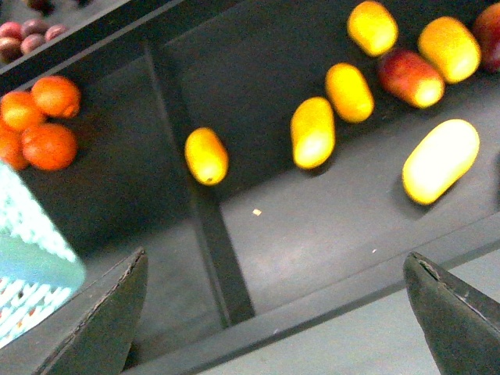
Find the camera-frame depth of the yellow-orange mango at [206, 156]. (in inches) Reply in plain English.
Relative to the camera, the yellow-orange mango at [206, 156] sits at a depth of 20.2 inches.
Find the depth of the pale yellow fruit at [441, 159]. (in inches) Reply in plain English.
Relative to the camera, the pale yellow fruit at [441, 159] sits at a depth of 15.2 inches.
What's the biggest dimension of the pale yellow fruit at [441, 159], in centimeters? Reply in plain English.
In the real world, the longest dimension of the pale yellow fruit at [441, 159] is about 11.8 centimeters.
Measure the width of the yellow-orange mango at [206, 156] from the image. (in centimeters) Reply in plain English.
The breadth of the yellow-orange mango at [206, 156] is about 7.1 centimeters.
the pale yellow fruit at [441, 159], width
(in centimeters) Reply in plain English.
The true width of the pale yellow fruit at [441, 159] is 6.7 centimeters.
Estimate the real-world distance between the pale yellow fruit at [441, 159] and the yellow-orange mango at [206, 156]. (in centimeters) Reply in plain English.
The distance from the pale yellow fruit at [441, 159] to the yellow-orange mango at [206, 156] is 33.6 centimeters.
